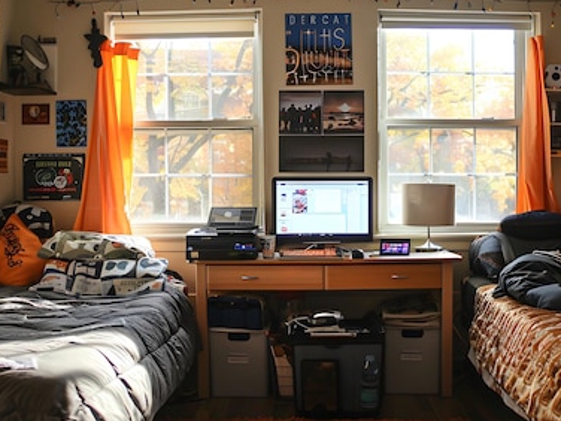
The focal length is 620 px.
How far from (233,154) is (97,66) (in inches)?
35.9

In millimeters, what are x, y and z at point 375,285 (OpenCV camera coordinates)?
(491, 390, 3176)

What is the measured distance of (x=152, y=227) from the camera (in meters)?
3.75

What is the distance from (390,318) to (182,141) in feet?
5.31

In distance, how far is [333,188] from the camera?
138 inches

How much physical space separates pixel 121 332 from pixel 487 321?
5.35ft

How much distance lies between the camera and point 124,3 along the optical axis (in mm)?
3716

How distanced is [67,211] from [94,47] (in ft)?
3.16

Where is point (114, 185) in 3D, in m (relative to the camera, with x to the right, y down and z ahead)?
(-0.94, -0.14, 3.60)

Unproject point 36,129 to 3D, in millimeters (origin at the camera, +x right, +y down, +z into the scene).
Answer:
(-1417, -474, 3743)

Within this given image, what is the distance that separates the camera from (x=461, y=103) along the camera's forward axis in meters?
3.68

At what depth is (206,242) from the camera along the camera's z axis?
3.21 meters

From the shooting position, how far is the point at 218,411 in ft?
9.97

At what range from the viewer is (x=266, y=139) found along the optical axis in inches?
143

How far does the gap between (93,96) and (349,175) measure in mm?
1565

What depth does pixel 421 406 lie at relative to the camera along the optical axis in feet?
9.88

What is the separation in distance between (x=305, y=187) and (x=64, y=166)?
4.62ft

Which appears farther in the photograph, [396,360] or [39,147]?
[39,147]

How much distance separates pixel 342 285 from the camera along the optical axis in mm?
3189

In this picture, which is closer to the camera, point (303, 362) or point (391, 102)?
point (303, 362)

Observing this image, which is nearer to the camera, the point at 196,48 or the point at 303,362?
the point at 303,362
